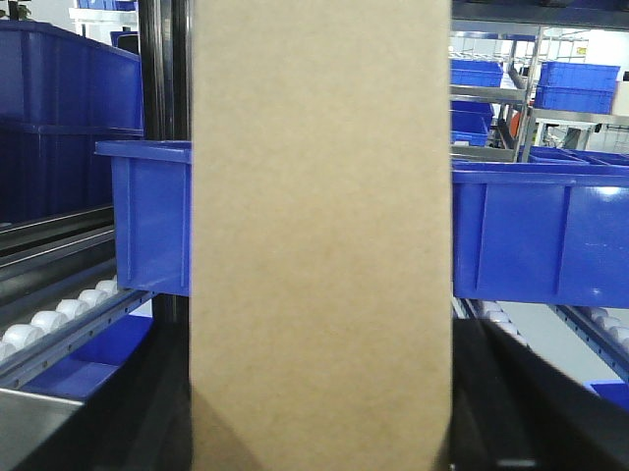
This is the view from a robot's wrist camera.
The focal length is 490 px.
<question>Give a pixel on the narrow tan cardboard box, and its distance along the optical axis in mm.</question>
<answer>(320,235), 85 millimetres</answer>
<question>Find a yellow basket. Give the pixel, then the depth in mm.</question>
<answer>Can't see any yellow basket</answer>
